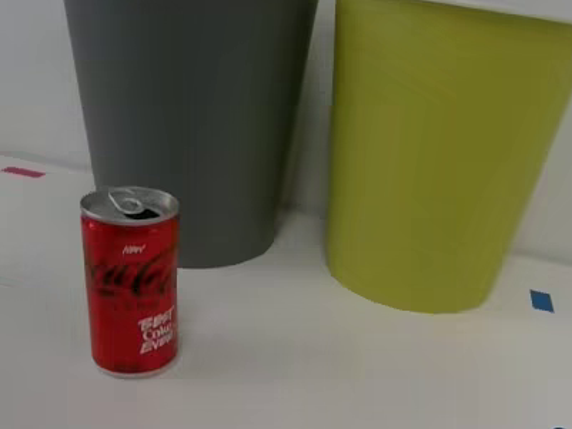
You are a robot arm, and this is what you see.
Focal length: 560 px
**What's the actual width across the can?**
about 48 mm

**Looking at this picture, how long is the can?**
about 111 mm

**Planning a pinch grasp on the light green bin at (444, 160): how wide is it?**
about 163 mm

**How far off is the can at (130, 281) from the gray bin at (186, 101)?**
about 162 mm

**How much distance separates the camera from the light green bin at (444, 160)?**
about 397 mm

